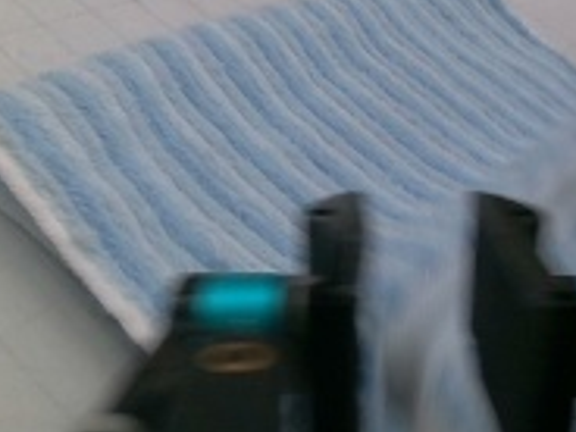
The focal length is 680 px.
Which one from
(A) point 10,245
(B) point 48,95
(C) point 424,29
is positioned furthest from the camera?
(C) point 424,29

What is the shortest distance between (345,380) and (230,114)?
0.534 feet

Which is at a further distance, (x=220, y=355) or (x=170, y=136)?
(x=170, y=136)

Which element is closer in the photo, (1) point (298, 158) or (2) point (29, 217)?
(2) point (29, 217)

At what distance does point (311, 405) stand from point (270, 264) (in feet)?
0.369

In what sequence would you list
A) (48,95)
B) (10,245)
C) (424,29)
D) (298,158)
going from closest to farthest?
(10,245) < (48,95) < (298,158) < (424,29)

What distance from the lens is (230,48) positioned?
0.246 m

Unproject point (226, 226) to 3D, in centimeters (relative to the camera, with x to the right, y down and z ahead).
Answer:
(-1.7, 0.3, 19.7)

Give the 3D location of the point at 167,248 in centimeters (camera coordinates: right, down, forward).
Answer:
(-3.2, 0.9, 18.6)

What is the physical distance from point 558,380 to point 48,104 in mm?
164

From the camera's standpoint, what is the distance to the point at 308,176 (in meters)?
0.221

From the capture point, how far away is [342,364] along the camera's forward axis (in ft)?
0.255

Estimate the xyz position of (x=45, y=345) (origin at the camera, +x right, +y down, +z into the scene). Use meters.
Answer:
(-0.054, 0.029, 0.159)

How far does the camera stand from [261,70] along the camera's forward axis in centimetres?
24.8

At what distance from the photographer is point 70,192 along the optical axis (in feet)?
0.606

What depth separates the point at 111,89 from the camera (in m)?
0.211

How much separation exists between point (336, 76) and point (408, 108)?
1.21 inches

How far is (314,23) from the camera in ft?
0.911

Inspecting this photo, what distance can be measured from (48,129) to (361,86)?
123mm

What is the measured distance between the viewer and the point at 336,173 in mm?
226

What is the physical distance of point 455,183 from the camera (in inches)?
9.44

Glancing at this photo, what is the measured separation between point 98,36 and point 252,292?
0.188m

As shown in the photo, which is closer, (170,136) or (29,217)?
(29,217)
